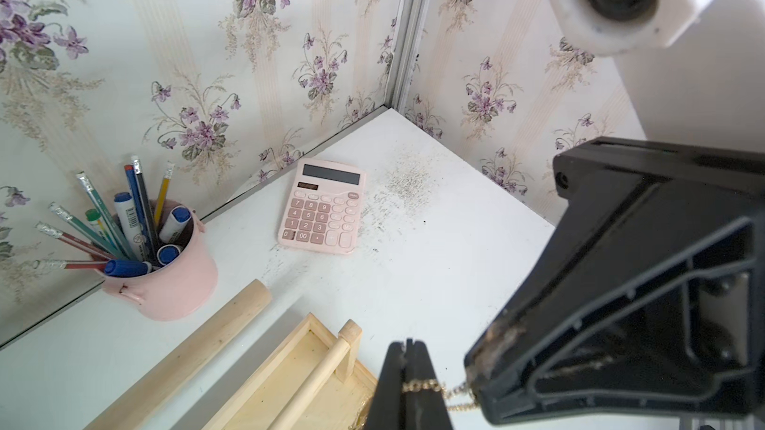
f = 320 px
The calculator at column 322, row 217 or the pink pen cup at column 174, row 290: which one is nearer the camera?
The pink pen cup is closer to the camera.
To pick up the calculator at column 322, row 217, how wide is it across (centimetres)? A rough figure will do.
Something like 12cm.
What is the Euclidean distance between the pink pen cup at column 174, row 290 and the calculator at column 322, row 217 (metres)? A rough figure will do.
0.21m
